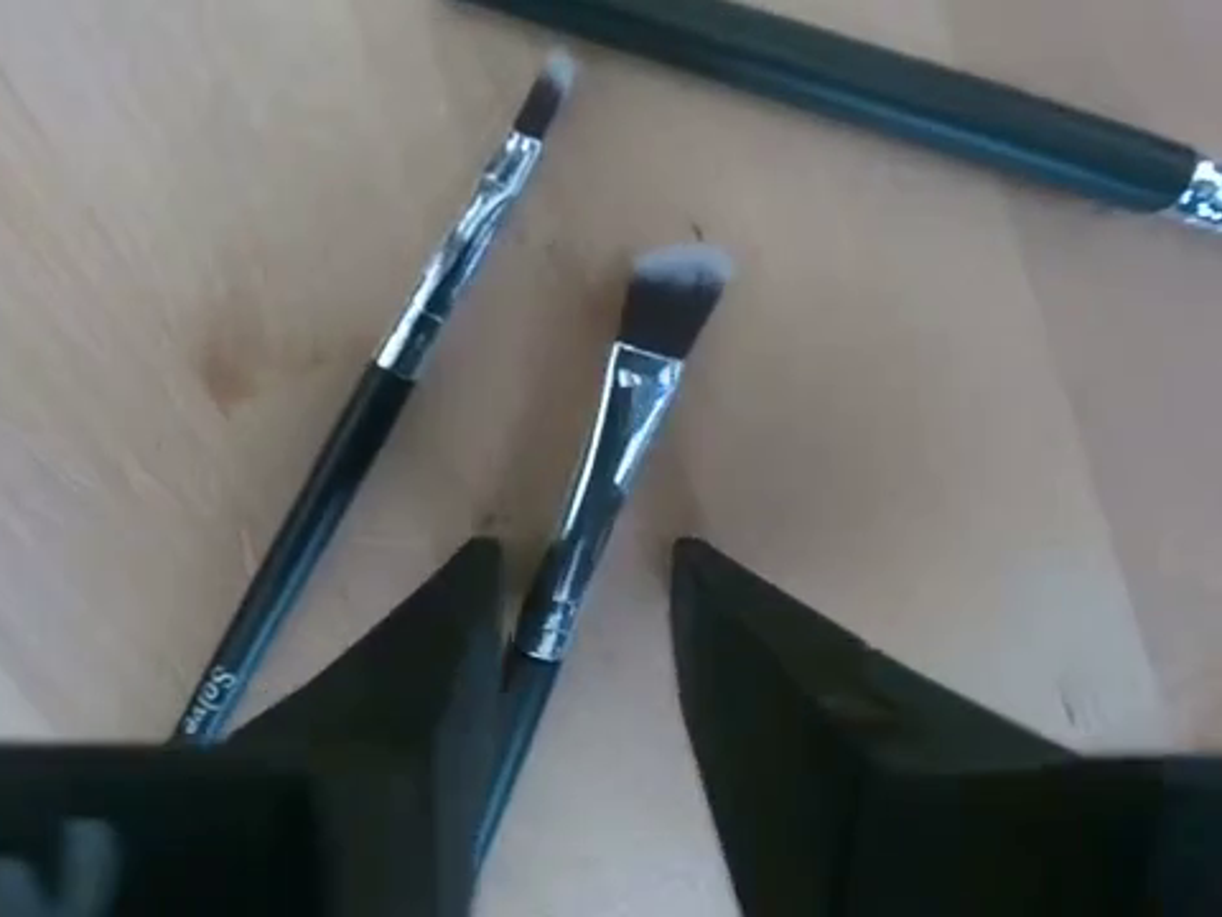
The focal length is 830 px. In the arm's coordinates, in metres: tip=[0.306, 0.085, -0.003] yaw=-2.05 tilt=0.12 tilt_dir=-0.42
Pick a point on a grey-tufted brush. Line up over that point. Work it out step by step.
Grey-tufted brush: pixel (619, 421)
Where the gripper would land: (586, 598)
Offset right in the picture ≈ 0.003 m
Offset up in the picture ≈ 0.025 m
Picture right, in the arm's axes = (cos(yaw), sin(yaw)) = (cos(-2.05), sin(-2.05)) = (-0.461, -0.887)
Picture up, in the arm's axes = (-sin(yaw), cos(yaw)) = (0.887, -0.461)
Move = offset right * picture right + offset up * picture up = 0.003 * (-0.461, -0.887) + 0.025 * (0.887, -0.461) = (0.021, -0.014) m
Target = tip + move = (0.306, 0.085) + (0.021, -0.014) = (0.327, 0.071) m
Length of the move = sqrt(0.021^2 + (-0.014)^2) = 0.025 m
Already lined up (within 0.02 m)? 0.025 >= 0.02, so no
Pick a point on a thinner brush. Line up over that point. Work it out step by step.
Thinner brush: pixel (423, 306)
Where the gripper would land: (586, 598)
Offset right in the picture ≈ -0.020 m
Offset up in the picture ≈ 0.038 m
Picture right, in the arm's axes = (cos(yaw), sin(yaw)) = (cos(-2.05), sin(-2.05)) = (-0.461, -0.887)
Picture up, in the arm's axes = (-sin(yaw), cos(yaw)) = (0.887, -0.461)
Move = offset right * picture right + offset up * picture up = -0.020 * (-0.461, -0.887) + 0.038 * (0.887, -0.461) = (0.043, 0.000) m
Target = tip + move = (0.306, 0.085) + (0.043, 0.000) = (0.349, 0.085) m
Length of the move = sqrt(0.043^2 + 0.000^2) = 0.043 m
Already lined up (within 0.02 m)? 0.043 >= 0.02, so no
